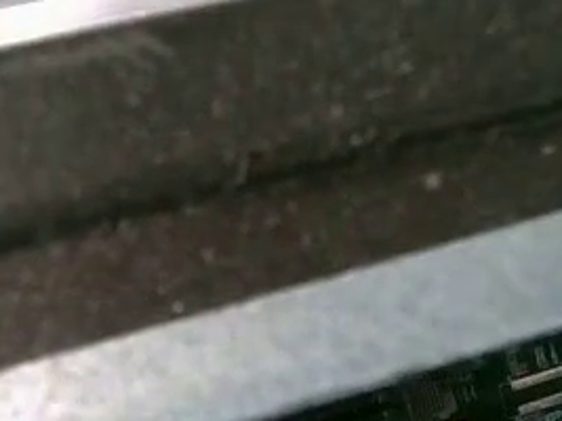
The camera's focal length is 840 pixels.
quick q: point (369, 154) farther from cam than point (468, 390)? Answer yes or no. no
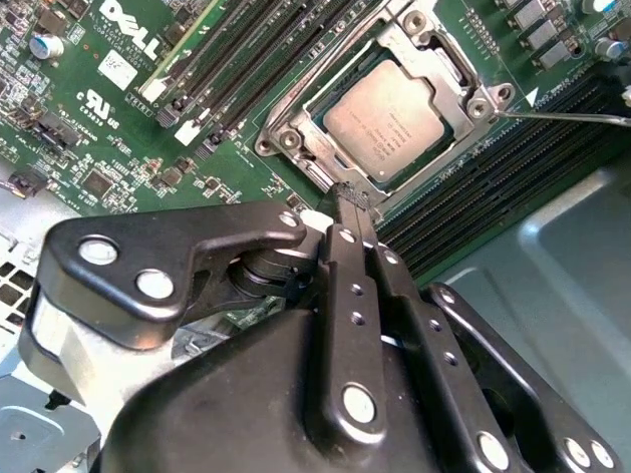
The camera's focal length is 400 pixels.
quick q: the cpu cover at (434, 57) farther from cam than point (241, 355)? Answer yes or no. yes
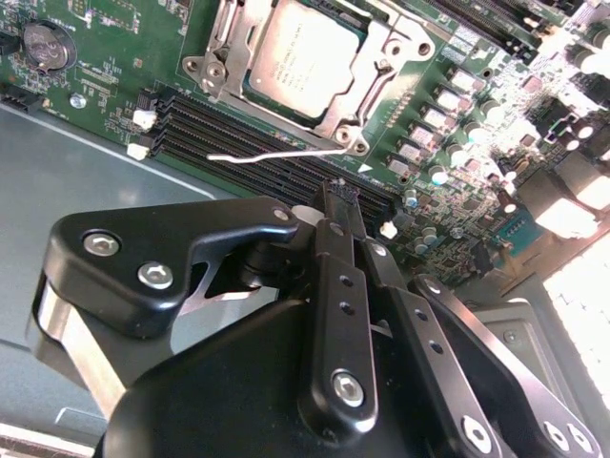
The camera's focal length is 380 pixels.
quick q: point (374, 59) farther from cam than point (519, 306)? Answer yes or no. no
